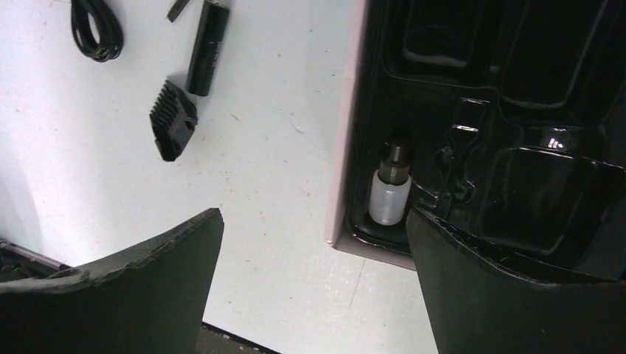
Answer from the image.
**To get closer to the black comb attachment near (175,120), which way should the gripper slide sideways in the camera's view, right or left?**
Left

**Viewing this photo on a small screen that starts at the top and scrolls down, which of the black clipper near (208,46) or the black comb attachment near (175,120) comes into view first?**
The black clipper

